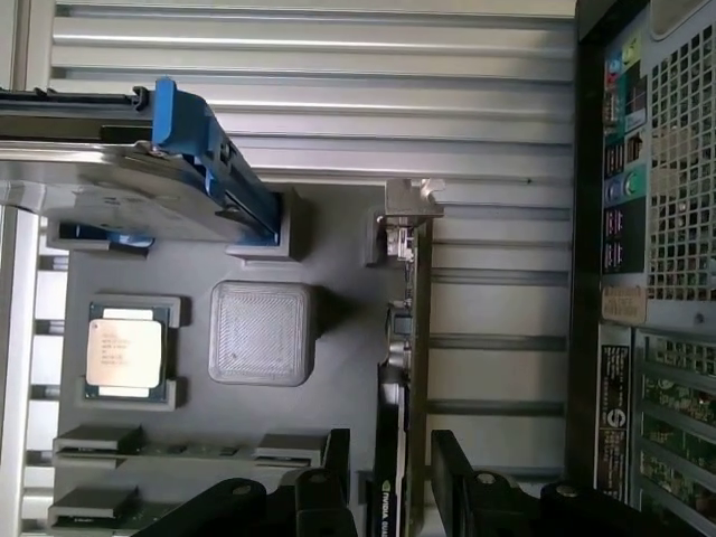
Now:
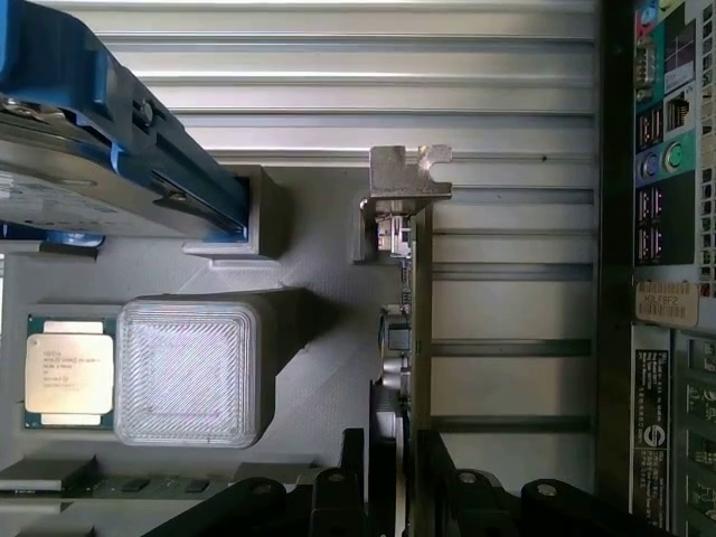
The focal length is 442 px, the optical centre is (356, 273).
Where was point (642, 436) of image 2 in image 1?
[606, 418]
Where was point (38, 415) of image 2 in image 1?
[96, 387]
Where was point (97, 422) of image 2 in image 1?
[146, 394]
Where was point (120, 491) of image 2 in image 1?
[165, 452]
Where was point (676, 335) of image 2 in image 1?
[636, 333]
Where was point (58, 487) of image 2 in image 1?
[114, 446]
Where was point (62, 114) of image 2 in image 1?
[181, 156]
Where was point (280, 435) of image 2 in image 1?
[298, 412]
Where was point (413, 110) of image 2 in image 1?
[418, 137]
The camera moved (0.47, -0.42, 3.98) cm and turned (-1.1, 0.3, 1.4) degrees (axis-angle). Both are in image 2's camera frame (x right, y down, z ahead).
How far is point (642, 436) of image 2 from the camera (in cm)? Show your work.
Same point in image 1: (606, 418)
Lens distortion: small
Corrected for the turn = (606, 418) rotated by (1.1, -0.3, -1.4) degrees = (605, 402)
Parallax in x = 605 − 642 = -37 px
Pixels from centre = 605 − 356 = 249 px
Depth = (focal length × move right − pixels from centre × move ahead) / parallax = (442 × 0.47 − 249 × 3.98) / (-37) = (207.74 − 991.02) / (-37) = -783.28 / (-37) = 21.2 cm
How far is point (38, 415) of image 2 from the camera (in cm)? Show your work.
Same point in image 1: (96, 387)
Lens distortion: small
Corrected for the turn = (96, 387) rotated by (1.1, -0.3, -1.4) degrees = (97, 385)
Parallax in x = 97 − 38 = 59 px
Pixels from centre = 97 − 356 = -259 px
Depth = (focal length × move right − pixels from centre × move ahead) / parallax = (442 × 0.47 − (-259) × 3.98) / 59 = (207.74 − (-1030.82)) / 59 = 1238.56 / 59 = 21.0 cm
